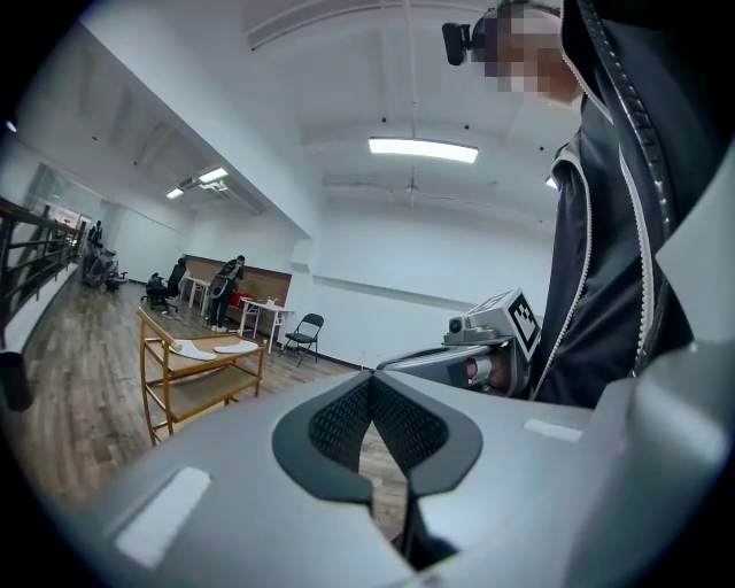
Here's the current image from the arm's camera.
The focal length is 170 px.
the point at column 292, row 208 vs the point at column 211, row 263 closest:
The point at column 292, row 208
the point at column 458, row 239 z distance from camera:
2.81 m
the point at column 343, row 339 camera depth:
2.94 m
